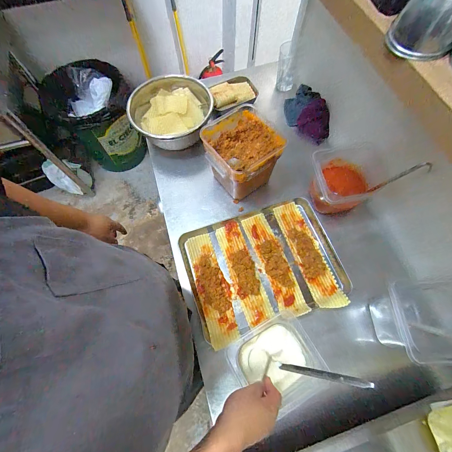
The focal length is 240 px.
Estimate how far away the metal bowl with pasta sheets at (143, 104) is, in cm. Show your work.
Endpoints: (126, 108), (213, 108)
True size ≈ 29.4 cm
Apparent size = 213 - 126 = 87 px
Distance = focal length * true size / apparent size = 240 * 29.4 / 87 = 81.1 cm
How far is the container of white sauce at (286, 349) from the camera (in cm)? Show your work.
Endpoints: (254, 328), (303, 403)
True size ≈ 20.3 cm
Apparent size = sqrt((303 - 254)^2 + (403 - 328)^2) = 90 px
Distance = focal length * true size / apparent size = 240 * 20.3 / 90 = 54.1 cm
